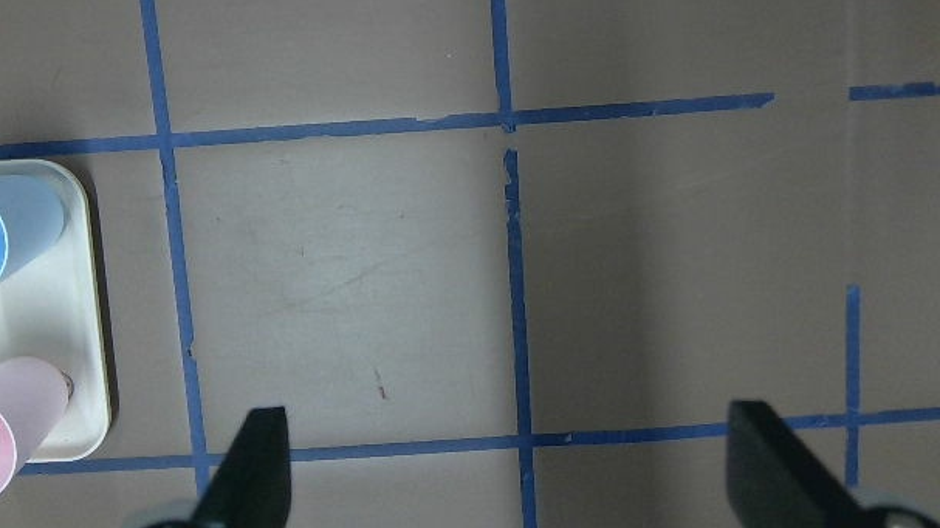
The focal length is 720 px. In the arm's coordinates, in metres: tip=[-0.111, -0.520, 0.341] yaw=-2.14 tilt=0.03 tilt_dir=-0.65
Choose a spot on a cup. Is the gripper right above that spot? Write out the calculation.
Cup: at (5, 406)
Spot straight below the gripper: (469, 201)
Error right in the image ≈ -0.296 m
Error up in the image ≈ -0.112 m
Image right, in the arm's axes = (cos(yaw), sin(yaw)) = (cos(-2.14), sin(-2.14)) = (-0.539, -0.842)
Image up, in the arm's axes = (-sin(yaw), cos(yaw)) = (0.842, -0.539)
Move = error right × image right + error up × image up = -0.296 × (-0.539, -0.842) + (-0.112) × (0.842, -0.539) = (0.065, 0.310) m
Goal = tip + move = (-0.111, -0.520) + (0.065, 0.310) = (-0.046, -0.210) m
Length of the move = √(0.065² + 0.310²) = 0.317 m
Lined up (within 0.02 m)? 0.317 ≥ 0.02, so no
